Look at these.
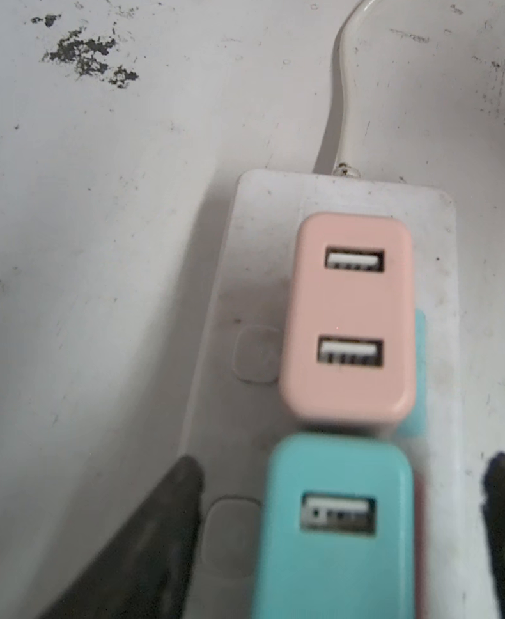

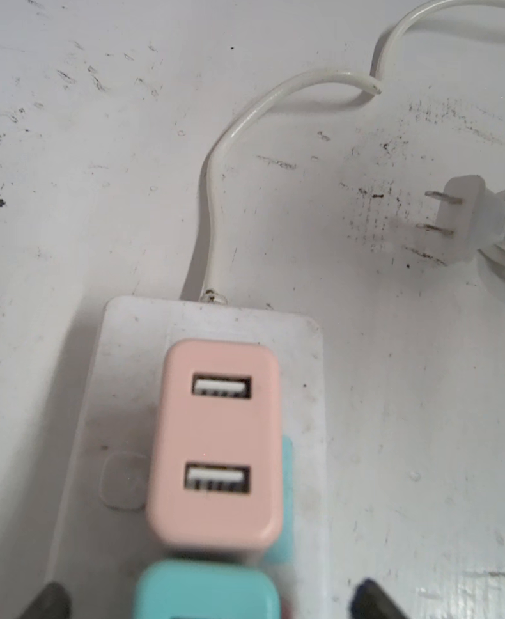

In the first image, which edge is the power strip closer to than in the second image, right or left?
right
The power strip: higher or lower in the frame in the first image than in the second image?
higher
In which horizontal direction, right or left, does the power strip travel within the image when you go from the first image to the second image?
left
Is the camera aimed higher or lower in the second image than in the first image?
higher
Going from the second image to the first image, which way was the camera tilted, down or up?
down
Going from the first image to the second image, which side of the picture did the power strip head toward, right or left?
left
